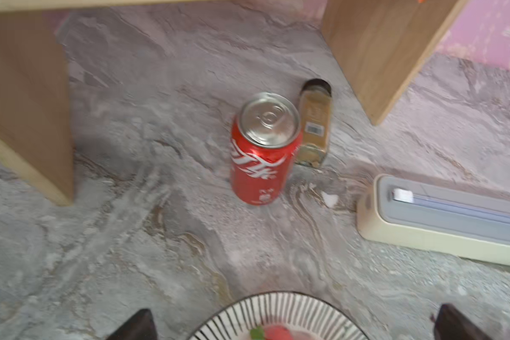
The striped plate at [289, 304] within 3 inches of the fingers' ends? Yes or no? no
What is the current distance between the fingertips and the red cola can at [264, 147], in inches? Approximately 6.0 inches.
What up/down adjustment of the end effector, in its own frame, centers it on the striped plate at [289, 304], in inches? Move the gripper 5.3 inches down.
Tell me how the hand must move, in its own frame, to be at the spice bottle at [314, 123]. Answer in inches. Move the gripper 0.8 inches right, 1.3 inches down and 10.3 inches forward.
